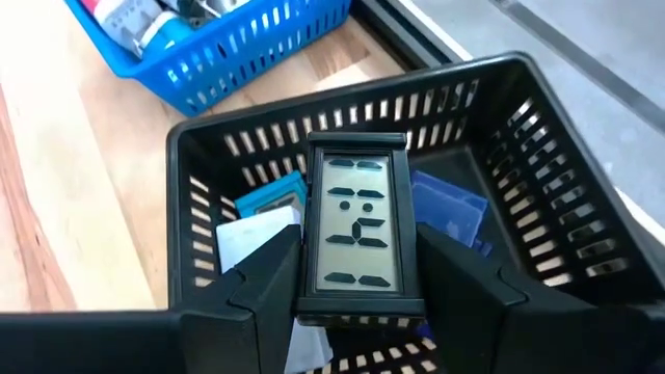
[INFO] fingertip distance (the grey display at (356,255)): 1.3 centimetres
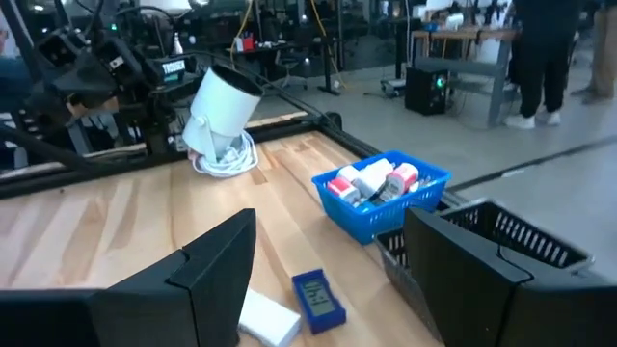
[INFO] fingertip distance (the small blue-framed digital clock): 21.1 centimetres
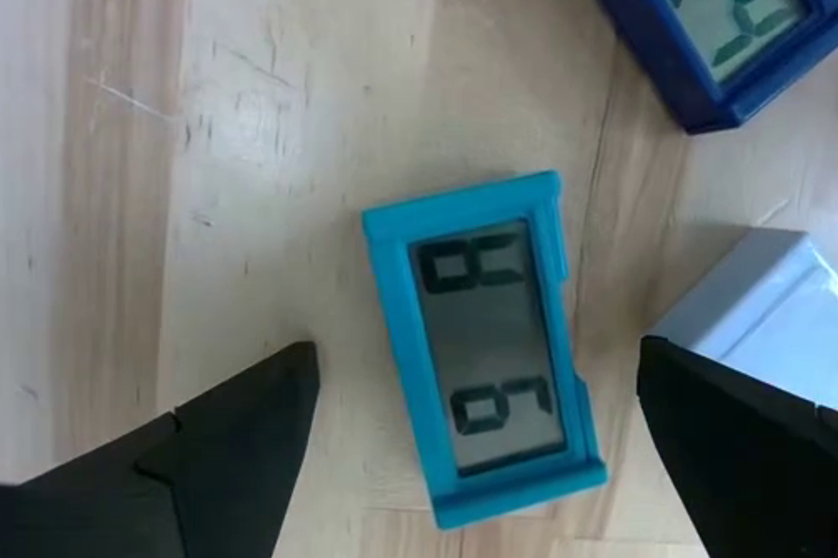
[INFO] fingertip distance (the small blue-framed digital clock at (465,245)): 2.8 centimetres
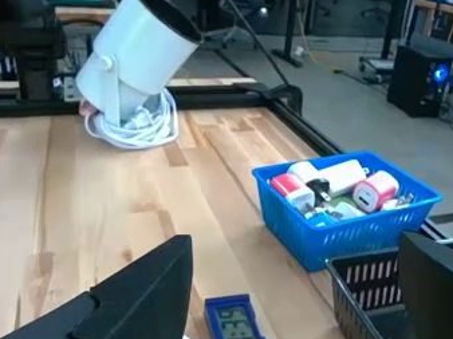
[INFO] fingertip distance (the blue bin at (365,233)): 28.4 centimetres
